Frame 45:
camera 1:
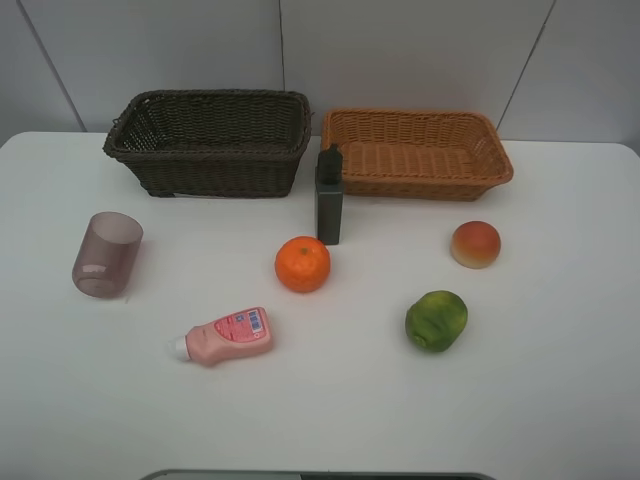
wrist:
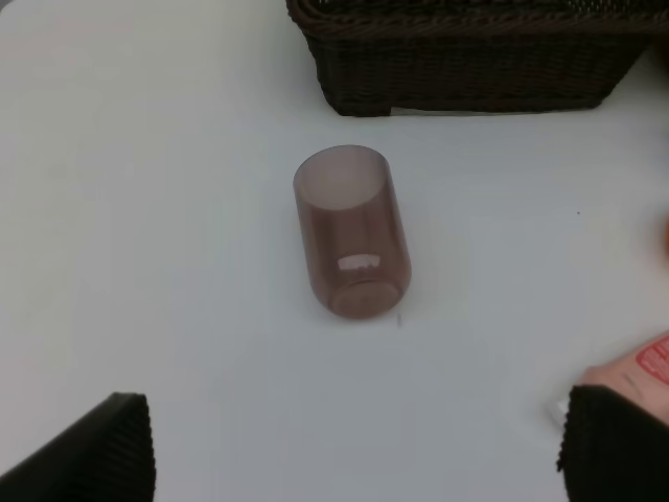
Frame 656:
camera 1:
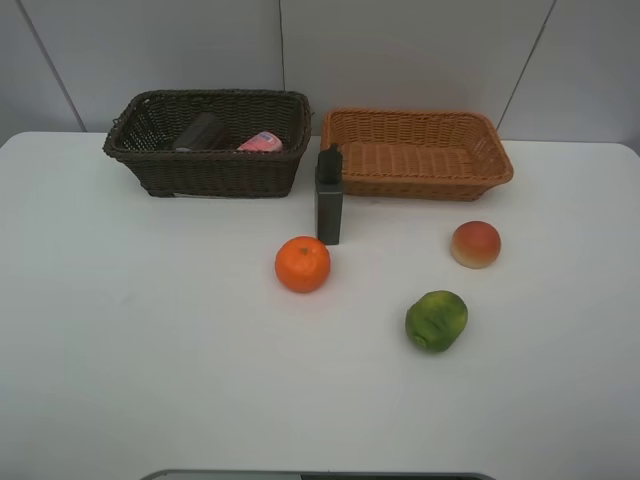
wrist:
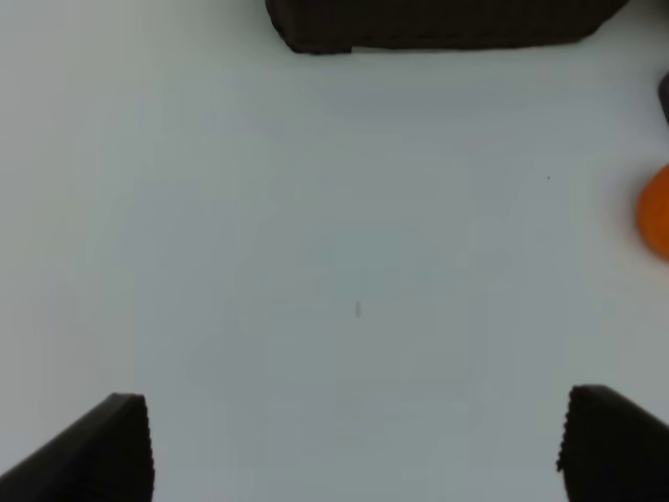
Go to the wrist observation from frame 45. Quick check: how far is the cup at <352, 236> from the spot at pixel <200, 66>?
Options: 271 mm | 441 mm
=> 271 mm
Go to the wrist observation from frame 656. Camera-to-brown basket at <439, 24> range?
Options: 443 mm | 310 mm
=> 443 mm
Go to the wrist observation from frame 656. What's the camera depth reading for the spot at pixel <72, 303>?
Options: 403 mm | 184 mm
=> 403 mm
